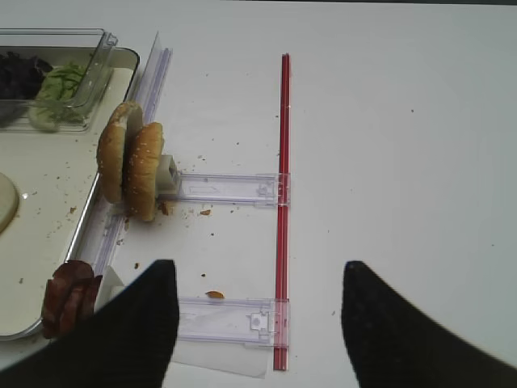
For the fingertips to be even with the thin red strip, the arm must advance 22.9 centimetres.
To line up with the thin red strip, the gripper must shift right.
